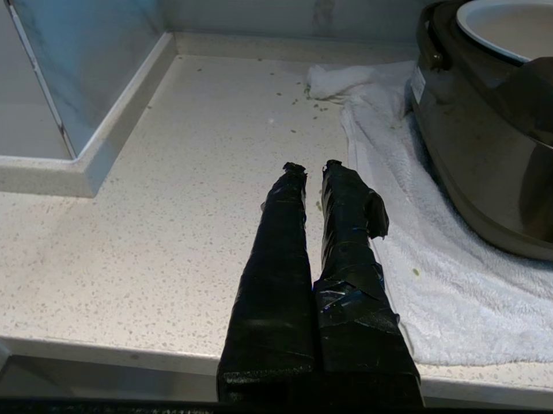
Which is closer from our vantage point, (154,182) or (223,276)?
(223,276)

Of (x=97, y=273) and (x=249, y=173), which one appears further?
(x=249, y=173)

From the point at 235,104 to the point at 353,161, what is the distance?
0.212m

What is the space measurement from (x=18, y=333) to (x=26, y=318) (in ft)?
0.047

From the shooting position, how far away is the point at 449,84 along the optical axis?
0.395 metres

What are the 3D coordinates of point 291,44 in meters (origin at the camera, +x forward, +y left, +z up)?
(0.705, -0.026, 0.300)

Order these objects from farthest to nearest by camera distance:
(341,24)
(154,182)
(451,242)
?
1. (341,24)
2. (154,182)
3. (451,242)

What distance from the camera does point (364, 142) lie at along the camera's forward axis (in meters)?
0.529

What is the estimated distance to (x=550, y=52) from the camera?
0.505 m

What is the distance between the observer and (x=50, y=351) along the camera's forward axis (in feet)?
1.075

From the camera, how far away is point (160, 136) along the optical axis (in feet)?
1.716

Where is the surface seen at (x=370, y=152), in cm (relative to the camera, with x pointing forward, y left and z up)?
(51.4, -12.5, 7.3)

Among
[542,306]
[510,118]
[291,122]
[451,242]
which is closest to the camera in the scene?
[510,118]

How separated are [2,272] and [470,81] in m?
0.479

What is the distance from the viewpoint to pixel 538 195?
31.1 centimetres

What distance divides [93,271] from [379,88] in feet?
1.568

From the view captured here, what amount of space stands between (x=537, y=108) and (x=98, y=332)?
15.61 inches

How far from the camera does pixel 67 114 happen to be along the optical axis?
391mm

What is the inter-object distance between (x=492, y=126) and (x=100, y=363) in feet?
1.309

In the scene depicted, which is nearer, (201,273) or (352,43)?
(201,273)

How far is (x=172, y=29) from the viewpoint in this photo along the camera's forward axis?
694 mm

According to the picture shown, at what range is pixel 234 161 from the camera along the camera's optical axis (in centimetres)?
49.3

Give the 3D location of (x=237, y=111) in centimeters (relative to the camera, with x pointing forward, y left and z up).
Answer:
(57.9, 6.1, 14.6)
